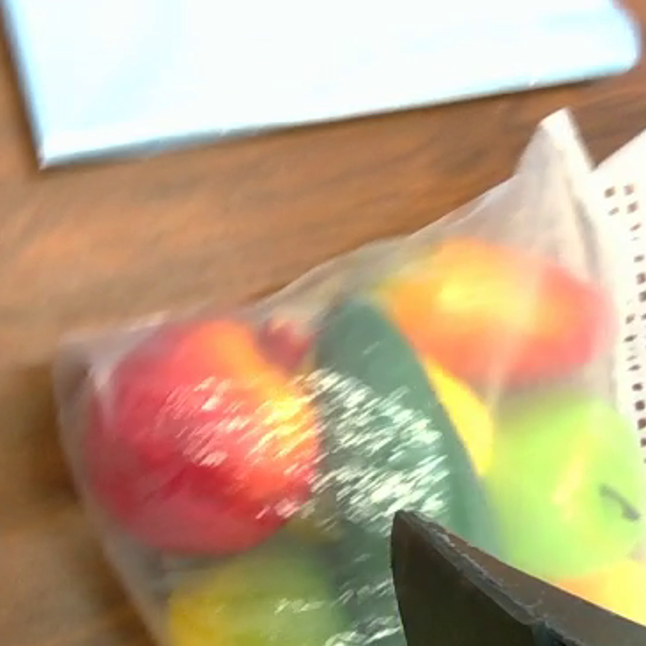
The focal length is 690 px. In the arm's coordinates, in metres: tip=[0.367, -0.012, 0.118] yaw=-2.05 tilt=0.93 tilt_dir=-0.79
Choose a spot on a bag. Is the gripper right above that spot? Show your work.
Bag: at (425, 377)
Spot straight below the gripper: (121, 499)
Gap right in the image: about 0.086 m
Gap up in the image: about 0.037 m
Image right, in the arm's axes = (cos(yaw), sin(yaw)) = (cos(-2.05), sin(-2.05)) = (-0.461, -0.887)
Image up, in the arm's axes = (-sin(yaw), cos(yaw)) = (0.887, -0.461)
Move = gap right * image right + gap up * image up = 0.086 * (-0.461, -0.887) + 0.037 * (0.887, -0.461) = (-0.007, -0.093) m
Goal = tip + move = (0.367, -0.012) + (-0.007, -0.093) = (0.360, -0.105) m
Length of the move = sqrt((-0.007)^2 + (-0.093)^2) = 0.093 m
Lined up (within 0.02 m)? 0.093 >= 0.02, so no
